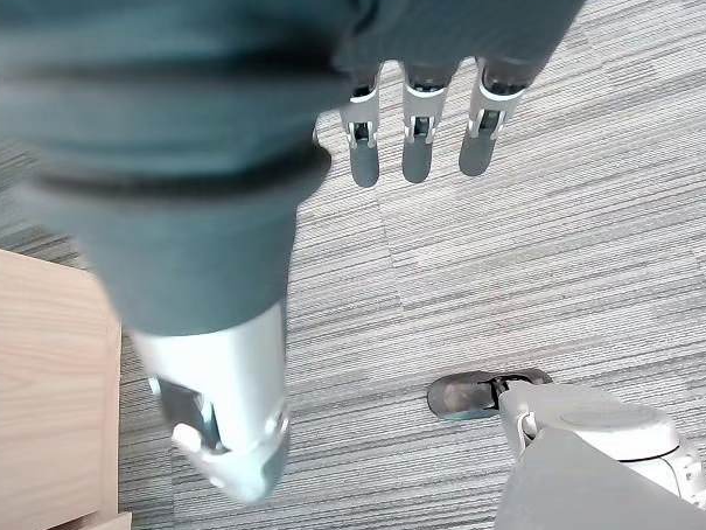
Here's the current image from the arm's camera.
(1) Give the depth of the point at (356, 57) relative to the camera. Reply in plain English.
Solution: Depth: 6 cm.
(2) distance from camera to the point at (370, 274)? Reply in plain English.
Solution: It's about 60 cm away.
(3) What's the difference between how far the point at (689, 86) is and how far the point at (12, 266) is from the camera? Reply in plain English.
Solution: It's 10 cm deeper.
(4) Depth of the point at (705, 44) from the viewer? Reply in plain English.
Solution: Maybe 60 cm.
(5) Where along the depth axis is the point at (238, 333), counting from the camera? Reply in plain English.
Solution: The camera is 7 cm from the point at (238, 333).
